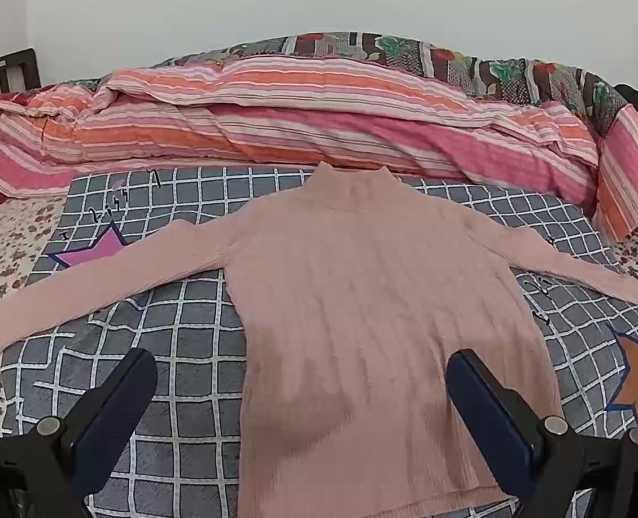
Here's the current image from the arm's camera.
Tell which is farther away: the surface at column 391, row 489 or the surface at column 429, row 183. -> the surface at column 429, row 183
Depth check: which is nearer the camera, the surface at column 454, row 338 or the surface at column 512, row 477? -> the surface at column 512, row 477
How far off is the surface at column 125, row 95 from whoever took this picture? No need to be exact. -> about 24 in
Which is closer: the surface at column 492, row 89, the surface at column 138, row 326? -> the surface at column 138, row 326
